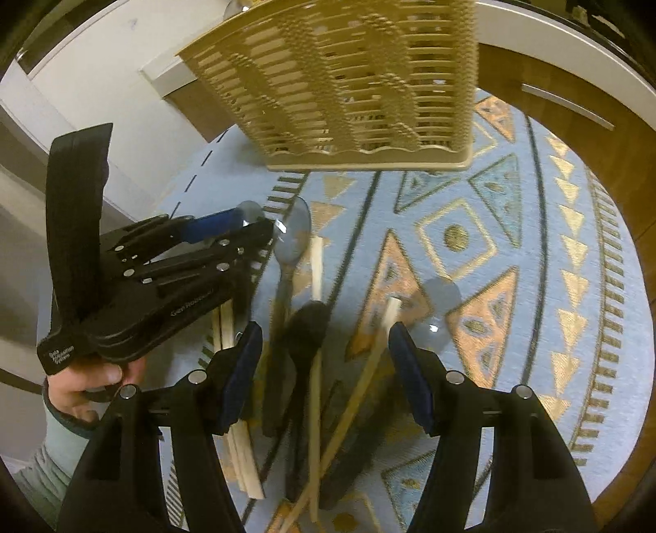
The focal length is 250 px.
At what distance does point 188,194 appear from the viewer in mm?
264

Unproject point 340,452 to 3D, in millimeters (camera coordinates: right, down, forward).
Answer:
(8, 110, 121)

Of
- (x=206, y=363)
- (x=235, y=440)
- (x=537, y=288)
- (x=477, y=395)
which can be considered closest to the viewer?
(x=477, y=395)

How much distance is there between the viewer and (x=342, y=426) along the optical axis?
127 millimetres

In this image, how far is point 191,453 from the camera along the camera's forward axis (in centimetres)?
4.4

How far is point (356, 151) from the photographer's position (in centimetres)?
17.2

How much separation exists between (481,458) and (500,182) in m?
0.184

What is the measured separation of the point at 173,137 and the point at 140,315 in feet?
1.744

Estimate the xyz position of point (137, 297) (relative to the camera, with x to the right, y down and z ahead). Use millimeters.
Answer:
(-89, 14, 93)

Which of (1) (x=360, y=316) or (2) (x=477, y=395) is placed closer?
(2) (x=477, y=395)

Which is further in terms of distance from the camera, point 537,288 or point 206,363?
point 206,363

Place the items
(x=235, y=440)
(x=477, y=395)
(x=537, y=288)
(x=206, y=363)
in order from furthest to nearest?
(x=206, y=363), (x=235, y=440), (x=537, y=288), (x=477, y=395)

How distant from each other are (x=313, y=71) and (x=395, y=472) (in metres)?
0.234

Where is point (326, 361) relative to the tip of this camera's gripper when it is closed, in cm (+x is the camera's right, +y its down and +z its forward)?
(-0.2, 2.0, 1.6)

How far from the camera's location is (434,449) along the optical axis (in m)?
0.105

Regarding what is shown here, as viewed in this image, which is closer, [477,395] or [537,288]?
[477,395]

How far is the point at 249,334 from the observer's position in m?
0.104

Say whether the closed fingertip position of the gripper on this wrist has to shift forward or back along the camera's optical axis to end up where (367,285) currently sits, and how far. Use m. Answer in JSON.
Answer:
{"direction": "forward", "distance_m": 0.025}

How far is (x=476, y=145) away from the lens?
0.163 meters

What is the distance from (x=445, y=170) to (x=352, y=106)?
3.26 inches

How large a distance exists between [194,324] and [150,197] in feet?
1.340

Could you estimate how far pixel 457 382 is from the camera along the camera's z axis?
0.069 m

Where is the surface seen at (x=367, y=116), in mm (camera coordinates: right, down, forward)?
(26, -96, 138)

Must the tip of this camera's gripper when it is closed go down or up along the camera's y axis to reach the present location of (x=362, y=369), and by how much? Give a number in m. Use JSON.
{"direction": "down", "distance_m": 0.023}

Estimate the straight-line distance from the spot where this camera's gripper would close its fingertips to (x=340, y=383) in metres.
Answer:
0.034

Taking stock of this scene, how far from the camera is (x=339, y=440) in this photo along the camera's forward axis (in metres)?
0.124
